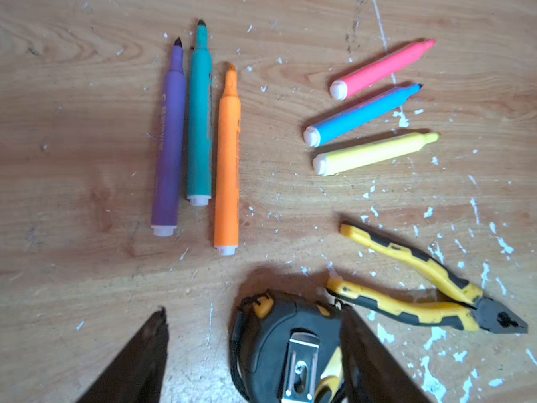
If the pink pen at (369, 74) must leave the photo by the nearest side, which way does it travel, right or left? right
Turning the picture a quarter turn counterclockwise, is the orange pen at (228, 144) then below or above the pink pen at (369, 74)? below
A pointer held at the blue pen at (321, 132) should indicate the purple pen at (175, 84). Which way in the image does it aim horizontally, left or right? left
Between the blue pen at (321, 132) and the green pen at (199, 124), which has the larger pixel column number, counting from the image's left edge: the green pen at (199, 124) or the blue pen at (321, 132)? the blue pen
